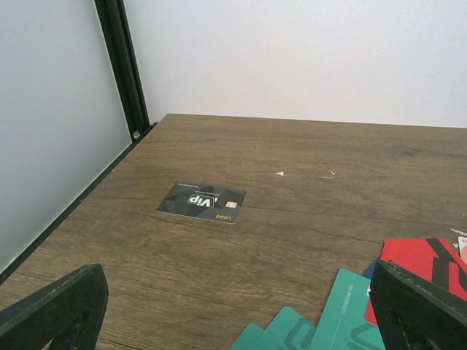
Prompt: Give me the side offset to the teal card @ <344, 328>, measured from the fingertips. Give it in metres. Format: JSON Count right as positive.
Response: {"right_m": 0.07}

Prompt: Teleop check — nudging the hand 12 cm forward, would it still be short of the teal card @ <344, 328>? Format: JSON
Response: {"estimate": false}

